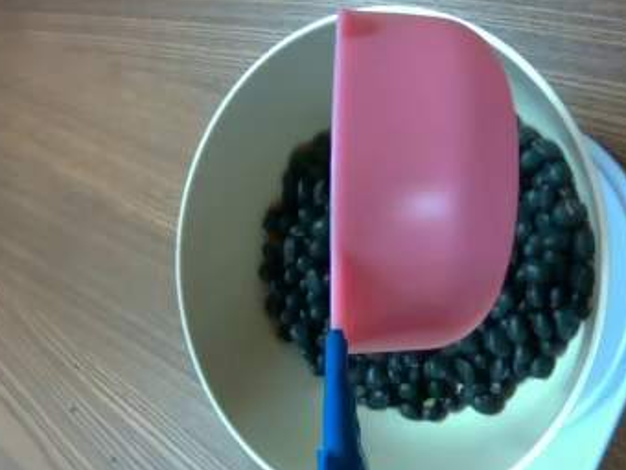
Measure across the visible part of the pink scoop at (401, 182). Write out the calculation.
True size ≈ 3.4 cm
Edges: (332, 181), (518, 185)
Size in pixels = √((518 - 332)² + (185 - 181)²) = 186 px
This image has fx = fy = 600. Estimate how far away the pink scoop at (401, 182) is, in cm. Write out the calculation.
Distance from the camera = focal length · true size / size in pixels = 600 · 3.4 / 186 = 11.0 cm
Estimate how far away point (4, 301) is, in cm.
55.0
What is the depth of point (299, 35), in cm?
20.7
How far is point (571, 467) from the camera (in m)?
0.24
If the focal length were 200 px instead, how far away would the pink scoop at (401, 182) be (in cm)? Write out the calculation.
Distance from the camera = focal length · true size / size in pixels = 200 · 3.4 / 186 = 3.7 cm
